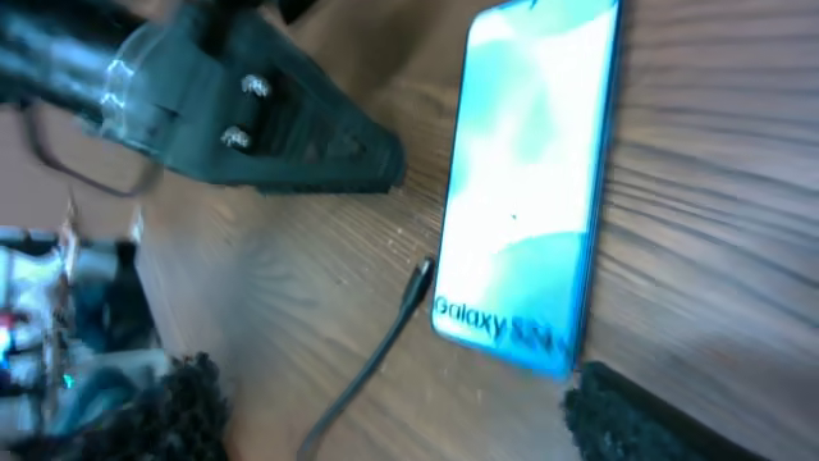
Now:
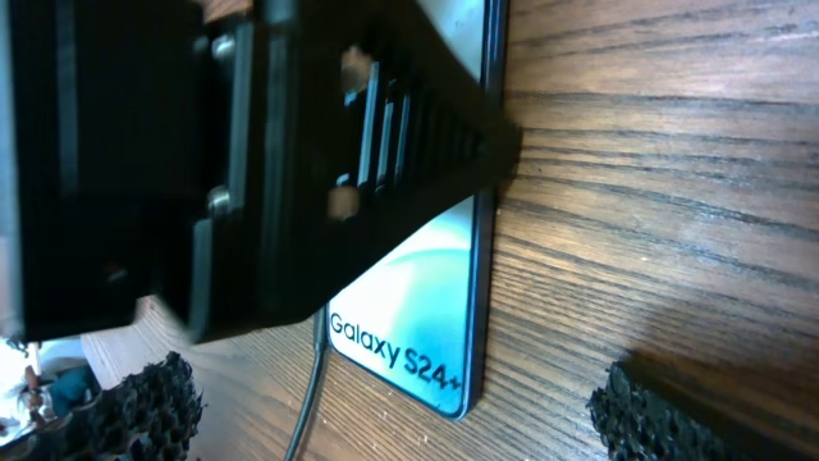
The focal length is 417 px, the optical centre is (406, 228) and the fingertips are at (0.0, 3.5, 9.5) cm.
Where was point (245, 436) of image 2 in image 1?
[298, 369]
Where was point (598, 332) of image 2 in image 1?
[657, 341]
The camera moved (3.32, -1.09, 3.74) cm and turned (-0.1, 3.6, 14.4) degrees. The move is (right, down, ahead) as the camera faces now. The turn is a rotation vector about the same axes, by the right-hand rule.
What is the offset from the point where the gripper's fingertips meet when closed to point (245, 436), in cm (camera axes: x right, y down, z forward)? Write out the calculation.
Same point in image 1: (298, 369)
Lens distortion: small
With the camera's turn undone = (298, 369) rotated by (0.1, -3.6, -14.4) degrees = (309, 396)
Parallax in x = 309 - 245 = 64 px
Pixels from centre = 309 - 406 = -97 px
Depth = (focal length * move right - pixels from centre * move ahead) / parallax = (417 * 3.32 - (-97) * 3.74) / 64 = (1384.44 - (-362.78)) / 64 = 1747.22 / 64 = 27.3 cm
Right of the camera: about -10.6 cm
Down from the camera: about 13.8 cm
From the fingertips = (right, down, depth) - fingertips = (-10.6, 13.8, 27.3) - (0.0, 3.5, 9.5) = (-10.6, 10.3, 17.8) cm
Is that point where the fingertips would close? no
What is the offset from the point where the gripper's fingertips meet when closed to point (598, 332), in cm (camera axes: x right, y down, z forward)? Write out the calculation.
Same point in image 1: (657, 341)
Lens distortion: small
With the camera's turn undone = (657, 341) rotated by (0.1, -3.6, -14.4) degrees = (642, 276)
Parallax in y = 276 - 332 = -56 px
Pixels from centre = 276 - 228 = 48 px
Depth = (focal length * move down - pixels from centre * move ahead) / parallax = (417 * (-1.09) - 48 * 3.74) / (-56) = (-454.53 - 179.52) / (-56) = -634.05 / (-56) = 11.3 cm
Right of the camera = (x - centre x) * depth / focal length = (598 - 406) * 11.3 / 417 = 5.2 cm
Down from the camera = (y - centre y) * depth / focal length = (332 - 228) * 11.3 / 417 = 2.8 cm
From the fingertips = (right, down, depth) - fingertips = (5.2, 2.8, 11.3) - (0.0, 3.5, 9.5) = (5.2, -0.7, 1.8) cm
Is that point where the fingertips would close? no
